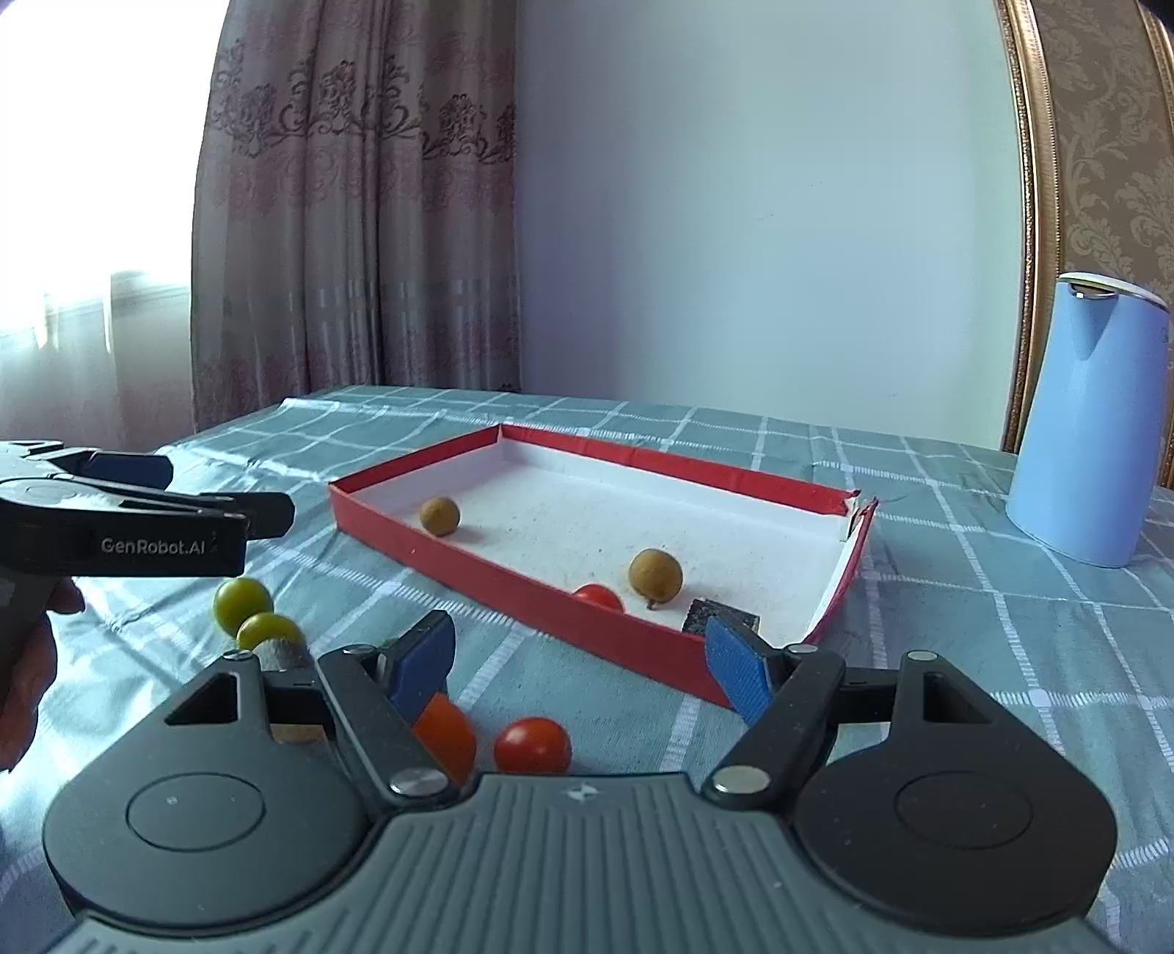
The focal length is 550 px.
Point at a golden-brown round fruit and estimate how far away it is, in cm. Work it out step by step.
Position in the image: (654, 574)
Opposite edges: (637, 555), (674, 597)
Span in pixels = sqrt((674 - 637)^2 + (597 - 555)^2) = 56 px
Actual span: about 3.0 cm
Distance from the camera = focal length * actual span / span in pixels = 550 * 3.0 / 56 = 29.5 cm
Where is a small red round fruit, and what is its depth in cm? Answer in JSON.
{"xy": [532, 746], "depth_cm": 17.6}
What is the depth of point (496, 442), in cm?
49.4
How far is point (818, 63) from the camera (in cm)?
81.1
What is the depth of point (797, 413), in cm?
111.3
